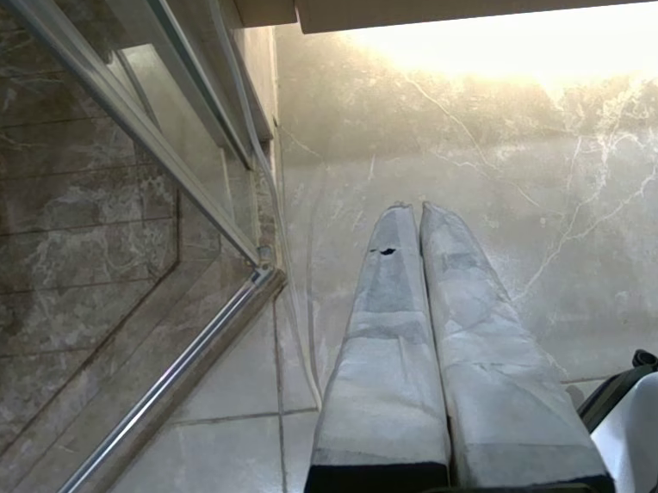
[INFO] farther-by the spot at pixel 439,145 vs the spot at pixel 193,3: 28.2 centimeters.
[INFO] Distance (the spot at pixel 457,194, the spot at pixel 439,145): 7.3 centimeters.
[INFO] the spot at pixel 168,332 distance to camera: 63.9 centimeters.
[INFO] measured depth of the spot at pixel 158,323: 64.7 centimeters.
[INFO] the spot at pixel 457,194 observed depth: 71.8 centimeters.
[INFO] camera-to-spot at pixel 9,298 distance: 66.8 centimeters.
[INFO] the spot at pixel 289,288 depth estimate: 68.9 centimeters.
